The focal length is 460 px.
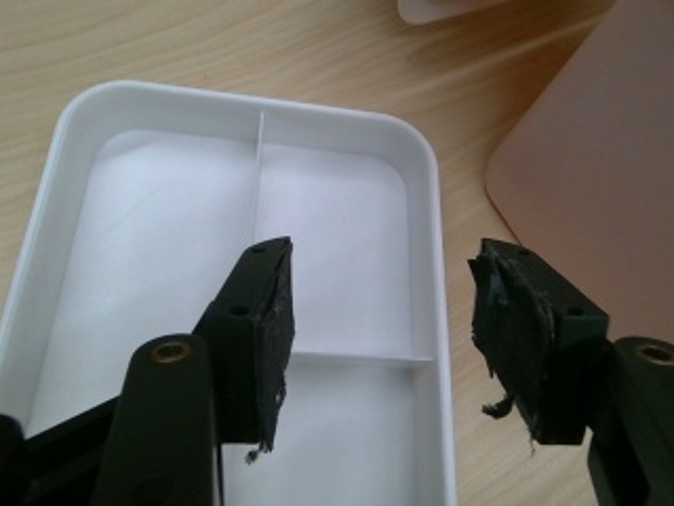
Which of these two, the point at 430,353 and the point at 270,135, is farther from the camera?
the point at 270,135

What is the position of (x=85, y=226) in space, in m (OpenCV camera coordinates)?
(-0.108, -0.011, 0.199)

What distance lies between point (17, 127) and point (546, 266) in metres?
0.231

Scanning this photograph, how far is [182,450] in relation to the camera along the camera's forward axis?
54 millimetres

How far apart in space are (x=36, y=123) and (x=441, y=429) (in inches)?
8.71

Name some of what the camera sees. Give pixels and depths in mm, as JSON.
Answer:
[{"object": "tray", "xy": [249, 100], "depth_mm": 202}]

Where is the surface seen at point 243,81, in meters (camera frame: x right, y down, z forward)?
(-0.049, -0.089, 0.238)

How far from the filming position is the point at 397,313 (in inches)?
8.10

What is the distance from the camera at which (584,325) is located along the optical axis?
7.2 cm

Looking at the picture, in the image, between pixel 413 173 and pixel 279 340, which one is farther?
pixel 413 173

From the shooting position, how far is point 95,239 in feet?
0.648

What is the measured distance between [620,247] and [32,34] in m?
0.285

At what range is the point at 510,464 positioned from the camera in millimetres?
191

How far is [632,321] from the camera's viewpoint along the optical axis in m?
0.177

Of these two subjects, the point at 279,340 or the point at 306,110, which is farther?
the point at 306,110

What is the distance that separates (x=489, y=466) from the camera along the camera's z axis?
0.622ft

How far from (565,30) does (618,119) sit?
0.608 ft

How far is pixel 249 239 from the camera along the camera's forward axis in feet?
0.680
